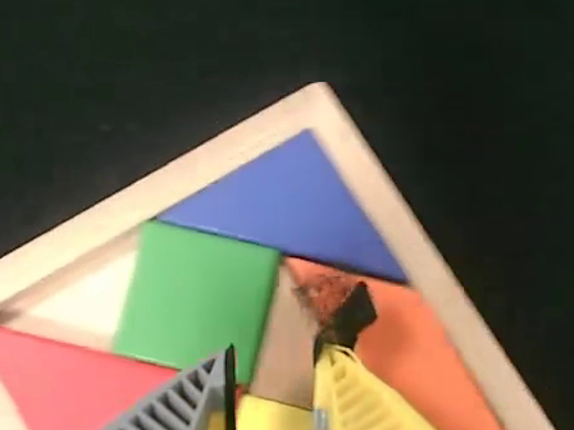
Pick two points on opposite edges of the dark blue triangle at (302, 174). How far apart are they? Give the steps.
Physical size ≈ 3.4 cm
Edges: (282, 252), (313, 133)
Size in the image = √((313 - 282)² + (252 - 133)²) = 123 px
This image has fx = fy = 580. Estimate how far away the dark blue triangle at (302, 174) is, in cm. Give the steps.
Distance from the camera = focal length × physical size / size in the image = 580 × 3.4 / 123 = 16.0 cm
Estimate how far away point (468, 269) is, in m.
0.157
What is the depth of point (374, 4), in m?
0.166
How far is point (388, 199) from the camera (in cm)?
15.5
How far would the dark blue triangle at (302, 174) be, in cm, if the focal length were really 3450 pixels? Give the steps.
Distance from the camera = focal length × physical size / size in the image = 3450 × 3.4 / 123 = 95.4 cm
